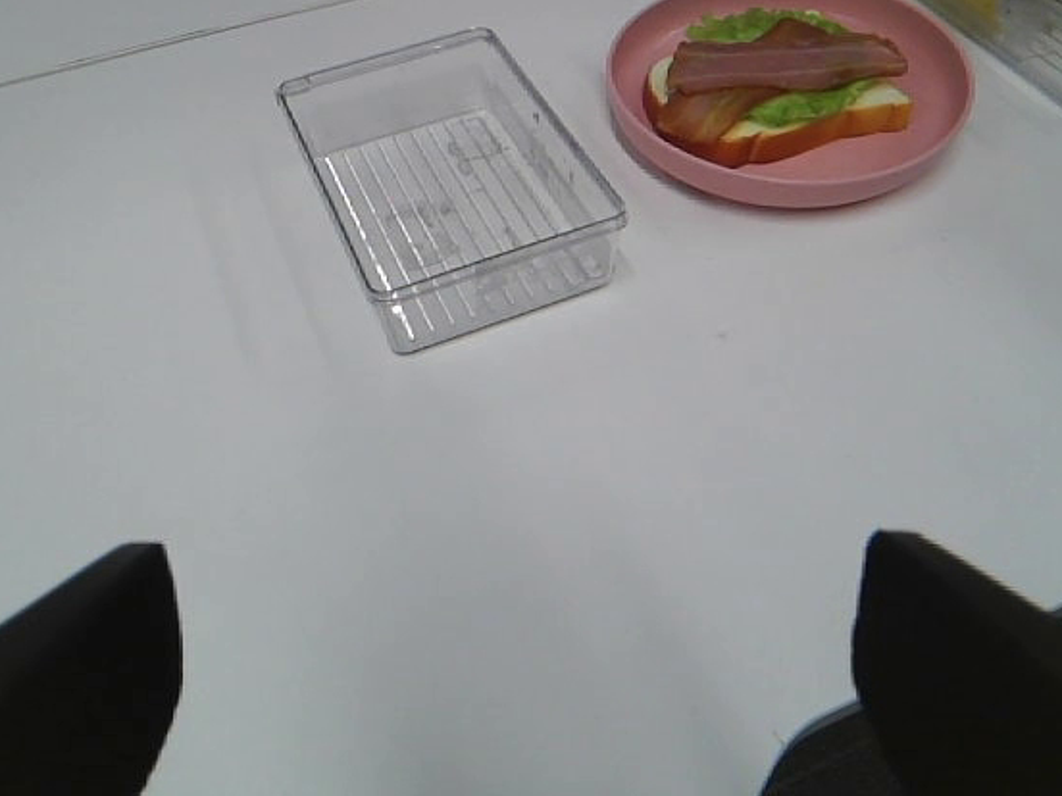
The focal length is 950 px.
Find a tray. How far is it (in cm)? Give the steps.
Pixel: (451, 187)
Endpoints: (341, 231), (565, 128)
Size in pixels = √((565 - 341)² + (231 - 128)²) = 247 px
True size ≈ 13.6 cm
Distance from the camera = focal length × true size / size in pixels = 950 × 13.6 / 247 = 52.3 cm
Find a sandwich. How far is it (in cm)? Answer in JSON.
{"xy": [778, 79], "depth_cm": 54.7}
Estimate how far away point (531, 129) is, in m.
0.54
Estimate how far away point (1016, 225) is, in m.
0.51
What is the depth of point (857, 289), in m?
0.49
